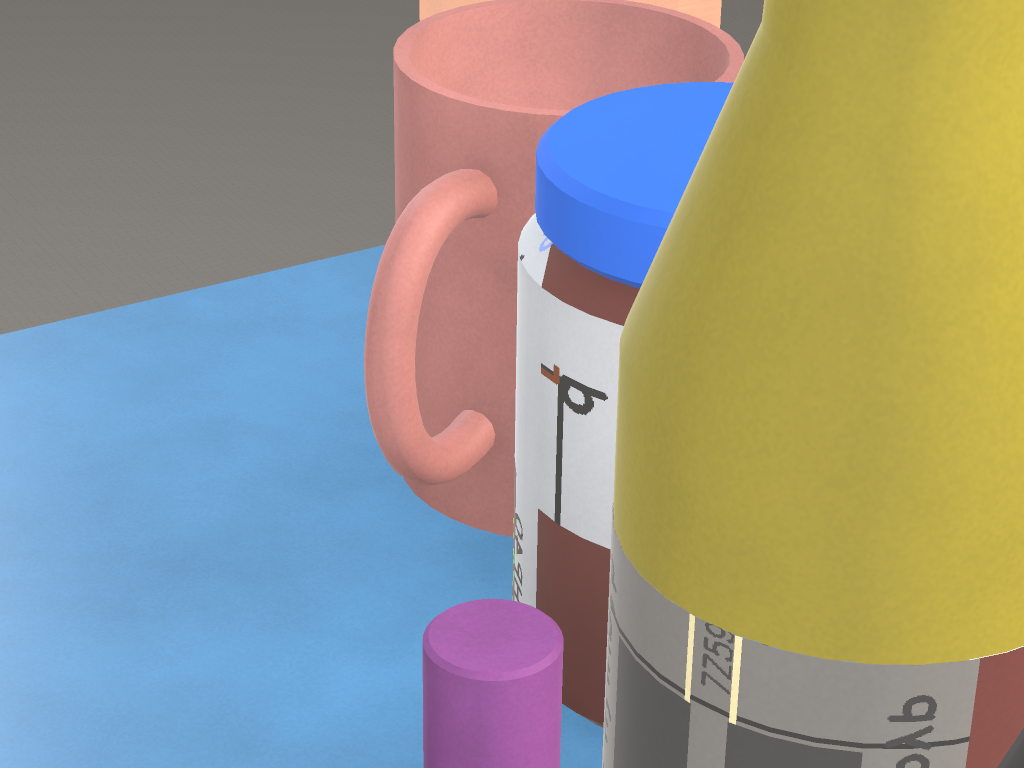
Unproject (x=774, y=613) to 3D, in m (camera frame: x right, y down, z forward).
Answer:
(0.029, 0.025, 0.245)

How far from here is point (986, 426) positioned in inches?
9.20

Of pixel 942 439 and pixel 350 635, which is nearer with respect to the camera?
pixel 942 439

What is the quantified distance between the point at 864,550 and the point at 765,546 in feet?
0.036

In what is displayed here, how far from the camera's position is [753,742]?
254 millimetres

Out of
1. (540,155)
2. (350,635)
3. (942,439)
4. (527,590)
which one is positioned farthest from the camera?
(350,635)

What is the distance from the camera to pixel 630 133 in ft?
1.304

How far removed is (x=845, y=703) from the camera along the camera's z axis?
0.248m

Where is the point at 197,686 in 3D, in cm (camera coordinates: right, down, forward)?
(-6.1, 5.9, 43.3)

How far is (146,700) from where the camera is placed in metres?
0.429

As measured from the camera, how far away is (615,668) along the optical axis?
0.898ft

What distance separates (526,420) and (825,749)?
162mm

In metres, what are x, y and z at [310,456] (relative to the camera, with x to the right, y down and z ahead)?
(-0.046, 0.017, 0.512)

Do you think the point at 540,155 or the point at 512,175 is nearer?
the point at 540,155

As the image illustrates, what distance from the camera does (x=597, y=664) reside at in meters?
0.409

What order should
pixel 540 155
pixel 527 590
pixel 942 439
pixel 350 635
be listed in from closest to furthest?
pixel 942 439, pixel 540 155, pixel 527 590, pixel 350 635

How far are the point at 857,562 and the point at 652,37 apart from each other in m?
0.273

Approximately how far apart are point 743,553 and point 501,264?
215 millimetres

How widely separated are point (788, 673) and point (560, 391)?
0.148 m

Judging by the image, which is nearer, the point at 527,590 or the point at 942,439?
the point at 942,439

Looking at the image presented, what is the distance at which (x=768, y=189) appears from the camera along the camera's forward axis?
0.775 feet

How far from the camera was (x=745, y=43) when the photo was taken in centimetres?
342.9

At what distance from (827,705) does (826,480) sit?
29 mm
